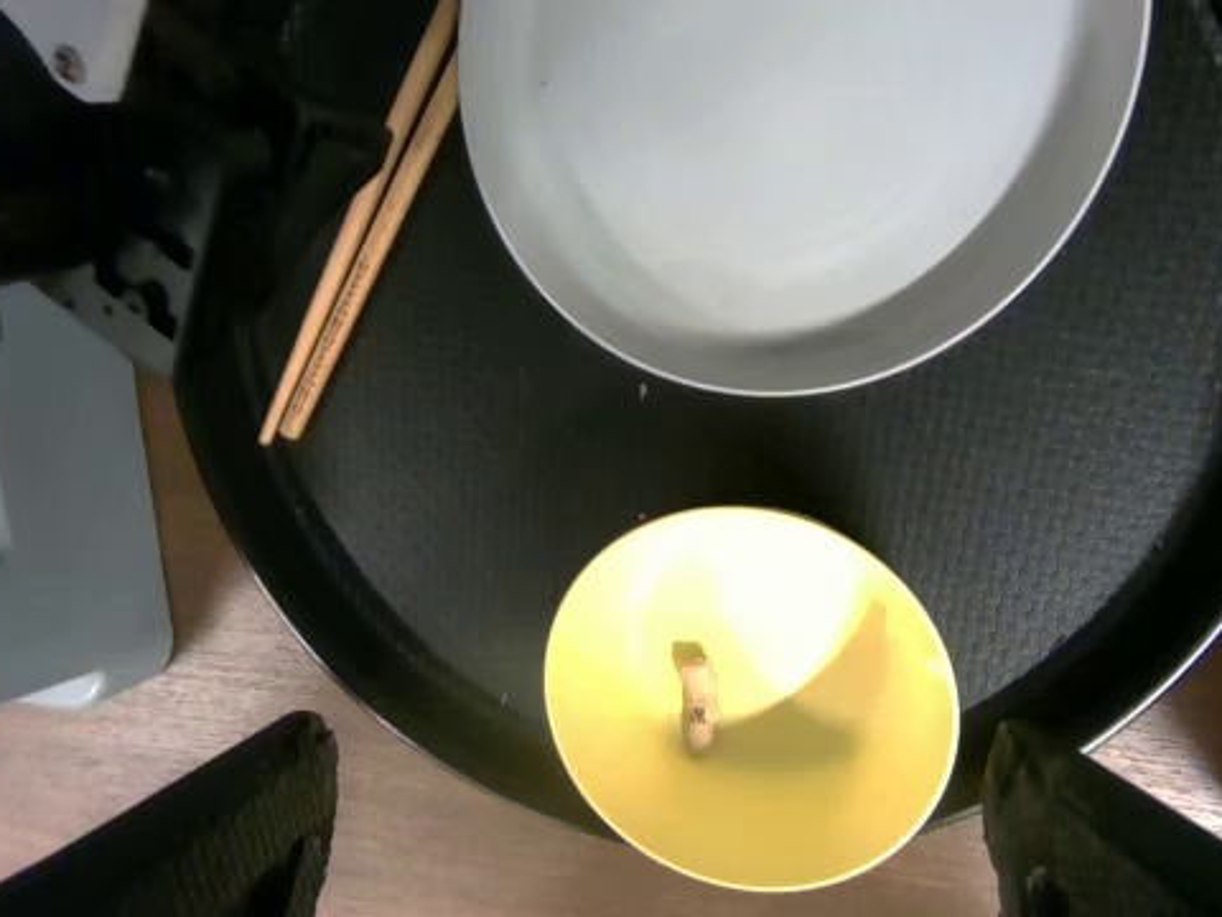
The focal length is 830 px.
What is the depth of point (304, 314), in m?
0.298
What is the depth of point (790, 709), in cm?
27.5
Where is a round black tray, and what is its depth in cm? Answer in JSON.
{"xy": [1065, 469], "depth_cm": 24.9}
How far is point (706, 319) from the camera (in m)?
0.262
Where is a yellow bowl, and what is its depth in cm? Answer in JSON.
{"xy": [777, 813], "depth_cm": 25.8}
